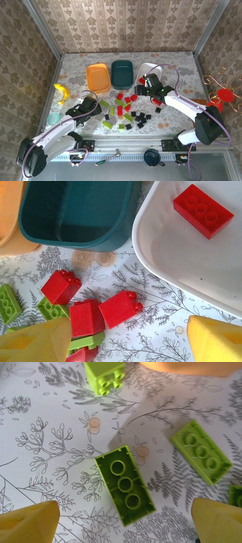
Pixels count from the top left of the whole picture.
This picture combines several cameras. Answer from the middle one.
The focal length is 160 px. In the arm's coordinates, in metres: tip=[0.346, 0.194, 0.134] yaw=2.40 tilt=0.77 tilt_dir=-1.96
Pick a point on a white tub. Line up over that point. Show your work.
White tub: at (167, 259)
Where the gripper would land: (158, 315)
Offset right in the image ≈ 0.017 m
Offset up in the image ≈ 0.070 m
Image right, in the arm's axes = (cos(yaw), sin(yaw)) = (cos(2.40), sin(2.40)) = (-0.737, 0.675)
Image up, in the arm's axes = (-sin(yaw), cos(yaw)) = (-0.675, -0.737)
Move = offset right × image right + offset up × image up = 0.017 × (-0.737, 0.675) + 0.070 × (-0.675, -0.737) = (-0.060, -0.040) m
Target = tip + move = (0.346, 0.194) + (-0.060, -0.040) = (0.286, 0.154) m
Length of the move = √((-0.060)² + (-0.040)²) = 0.072 m
Lined up before the move (within 0.02 m)? 0.072 ≥ 0.02, so no
